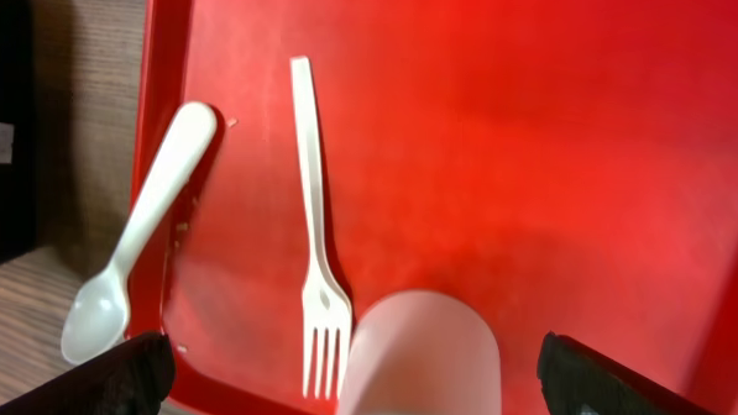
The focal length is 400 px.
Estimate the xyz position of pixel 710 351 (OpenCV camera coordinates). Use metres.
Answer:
(0.152, 0.064, 0.183)

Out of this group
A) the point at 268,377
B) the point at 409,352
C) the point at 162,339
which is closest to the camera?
the point at 162,339

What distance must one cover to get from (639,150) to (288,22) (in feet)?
0.566

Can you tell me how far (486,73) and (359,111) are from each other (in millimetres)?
61

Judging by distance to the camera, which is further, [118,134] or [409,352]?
[118,134]

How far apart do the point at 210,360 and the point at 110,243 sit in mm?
94

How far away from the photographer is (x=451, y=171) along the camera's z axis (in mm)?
193

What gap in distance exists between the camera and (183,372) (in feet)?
0.782

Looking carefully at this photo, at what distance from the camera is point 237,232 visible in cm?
22.0

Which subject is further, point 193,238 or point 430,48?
point 193,238

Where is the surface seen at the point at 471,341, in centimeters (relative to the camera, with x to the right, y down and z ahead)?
(4.6, 6.0, 18.0)

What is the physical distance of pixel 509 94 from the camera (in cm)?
18.3

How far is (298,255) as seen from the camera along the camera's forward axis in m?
0.215

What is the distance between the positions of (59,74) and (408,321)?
0.244 meters

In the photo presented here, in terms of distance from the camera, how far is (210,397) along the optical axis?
23.1 cm

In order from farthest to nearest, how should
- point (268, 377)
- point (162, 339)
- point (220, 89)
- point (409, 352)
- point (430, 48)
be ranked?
1. point (268, 377)
2. point (220, 89)
3. point (430, 48)
4. point (409, 352)
5. point (162, 339)

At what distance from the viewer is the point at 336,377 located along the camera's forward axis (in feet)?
0.725

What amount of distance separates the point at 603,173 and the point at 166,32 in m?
0.222

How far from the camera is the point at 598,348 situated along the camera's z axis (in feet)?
0.637

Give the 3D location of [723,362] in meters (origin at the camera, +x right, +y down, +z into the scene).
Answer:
(0.153, 0.067, 0.178)

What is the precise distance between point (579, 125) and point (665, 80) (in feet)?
0.122

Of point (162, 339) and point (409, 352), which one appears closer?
point (162, 339)

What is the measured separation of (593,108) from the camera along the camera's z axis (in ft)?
0.584
